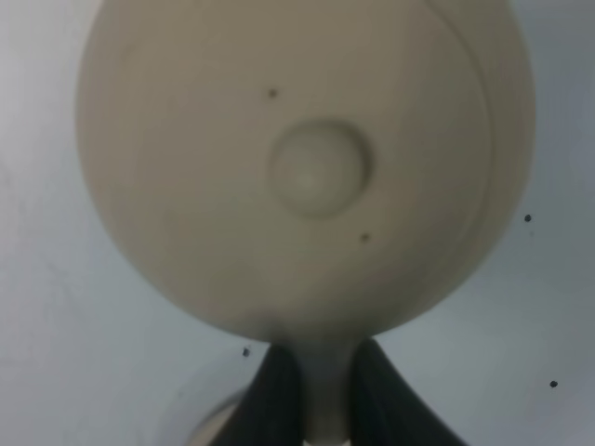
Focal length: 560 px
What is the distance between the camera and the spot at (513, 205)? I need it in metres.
0.236 metres

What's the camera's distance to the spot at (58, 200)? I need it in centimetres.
21.4 centimetres

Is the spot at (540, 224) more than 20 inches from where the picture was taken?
no

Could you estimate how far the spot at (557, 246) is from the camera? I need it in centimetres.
25.3 centimetres

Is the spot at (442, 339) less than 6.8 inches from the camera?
no

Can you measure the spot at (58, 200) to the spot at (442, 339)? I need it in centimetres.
17.2 centimetres

